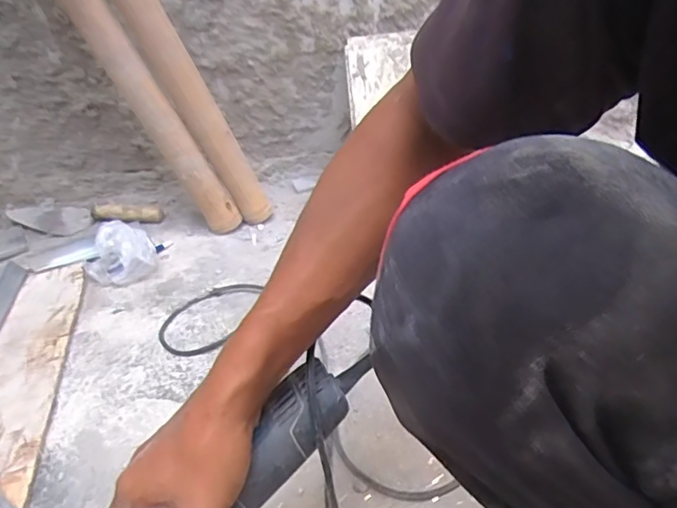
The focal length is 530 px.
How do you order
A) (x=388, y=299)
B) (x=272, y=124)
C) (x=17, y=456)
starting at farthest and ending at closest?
(x=272, y=124), (x=17, y=456), (x=388, y=299)

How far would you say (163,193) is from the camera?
1106 millimetres

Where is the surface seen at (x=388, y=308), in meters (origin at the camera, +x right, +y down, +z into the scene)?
(0.019, 0.021, 0.201)

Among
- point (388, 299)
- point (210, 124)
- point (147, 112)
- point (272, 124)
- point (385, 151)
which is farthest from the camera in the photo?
point (272, 124)

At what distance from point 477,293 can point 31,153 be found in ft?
3.681

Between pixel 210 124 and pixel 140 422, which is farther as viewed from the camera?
pixel 210 124

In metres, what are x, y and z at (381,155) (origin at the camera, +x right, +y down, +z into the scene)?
(0.029, -0.065, 0.353)

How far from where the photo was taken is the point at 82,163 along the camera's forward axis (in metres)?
1.071

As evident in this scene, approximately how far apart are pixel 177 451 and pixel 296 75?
2.694ft

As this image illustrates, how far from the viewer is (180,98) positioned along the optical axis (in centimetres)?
89.7

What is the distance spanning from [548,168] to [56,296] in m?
0.853

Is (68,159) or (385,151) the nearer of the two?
(385,151)

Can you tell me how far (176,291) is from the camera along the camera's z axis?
0.846 meters

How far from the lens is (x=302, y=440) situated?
38.0cm

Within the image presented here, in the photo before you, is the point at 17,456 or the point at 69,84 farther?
the point at 69,84

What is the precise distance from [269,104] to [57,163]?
44.5cm

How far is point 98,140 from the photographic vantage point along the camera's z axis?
1047mm

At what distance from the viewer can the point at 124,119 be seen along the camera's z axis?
1030 millimetres

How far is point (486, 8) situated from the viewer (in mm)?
256

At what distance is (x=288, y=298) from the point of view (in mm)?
358

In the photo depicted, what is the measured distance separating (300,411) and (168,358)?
406 millimetres

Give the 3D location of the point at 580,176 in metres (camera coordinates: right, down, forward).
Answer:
(0.077, -0.025, 0.169)

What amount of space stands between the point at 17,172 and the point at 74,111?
193 mm
